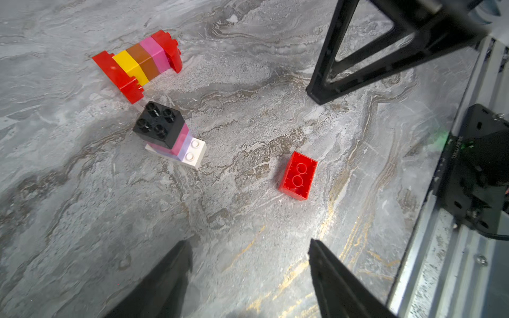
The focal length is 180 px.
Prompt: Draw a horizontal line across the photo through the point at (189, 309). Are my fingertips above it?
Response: Yes.

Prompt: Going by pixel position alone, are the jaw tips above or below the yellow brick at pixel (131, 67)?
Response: Below.

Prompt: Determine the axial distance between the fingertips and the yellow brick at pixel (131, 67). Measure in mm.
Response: About 186 millimeters.

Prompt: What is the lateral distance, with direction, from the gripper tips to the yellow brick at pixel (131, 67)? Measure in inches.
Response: Left by 6.0 inches.

